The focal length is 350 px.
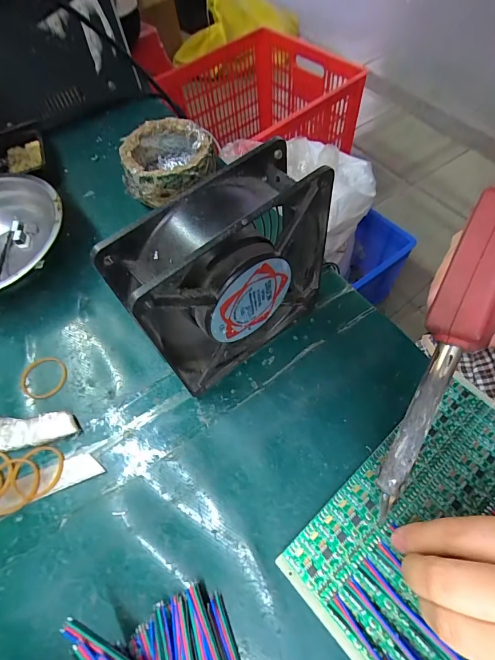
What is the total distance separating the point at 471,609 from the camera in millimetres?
134

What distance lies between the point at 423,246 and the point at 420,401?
115.6 cm

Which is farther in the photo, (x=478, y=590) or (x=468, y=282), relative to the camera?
(x=468, y=282)

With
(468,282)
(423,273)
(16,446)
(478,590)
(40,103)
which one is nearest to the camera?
(478,590)

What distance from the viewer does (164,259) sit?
6.48 inches

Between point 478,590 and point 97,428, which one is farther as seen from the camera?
point 97,428

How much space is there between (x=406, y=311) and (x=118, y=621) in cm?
108.6

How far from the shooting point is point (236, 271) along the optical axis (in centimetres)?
17.8

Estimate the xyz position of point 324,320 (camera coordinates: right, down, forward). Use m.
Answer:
(0.059, -0.007, 0.266)

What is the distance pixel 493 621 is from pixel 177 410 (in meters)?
0.19

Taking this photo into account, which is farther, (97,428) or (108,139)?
(108,139)

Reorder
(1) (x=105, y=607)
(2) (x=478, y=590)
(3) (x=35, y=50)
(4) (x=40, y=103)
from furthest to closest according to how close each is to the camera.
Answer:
(4) (x=40, y=103), (3) (x=35, y=50), (1) (x=105, y=607), (2) (x=478, y=590)

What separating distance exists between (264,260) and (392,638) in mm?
203

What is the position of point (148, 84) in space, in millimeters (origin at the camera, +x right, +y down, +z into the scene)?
(-111, -275, 391)

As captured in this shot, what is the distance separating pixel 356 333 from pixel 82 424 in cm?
20.6

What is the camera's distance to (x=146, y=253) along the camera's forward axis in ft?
0.55

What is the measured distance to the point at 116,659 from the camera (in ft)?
0.53

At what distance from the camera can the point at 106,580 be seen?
0.20 m

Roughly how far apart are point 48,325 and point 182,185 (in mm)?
164

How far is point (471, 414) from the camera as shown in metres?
0.22

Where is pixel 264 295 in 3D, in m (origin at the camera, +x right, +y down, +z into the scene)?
(0.010, -0.021, 0.209)

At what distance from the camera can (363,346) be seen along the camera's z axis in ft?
0.83

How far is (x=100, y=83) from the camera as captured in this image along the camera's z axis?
0.38 metres
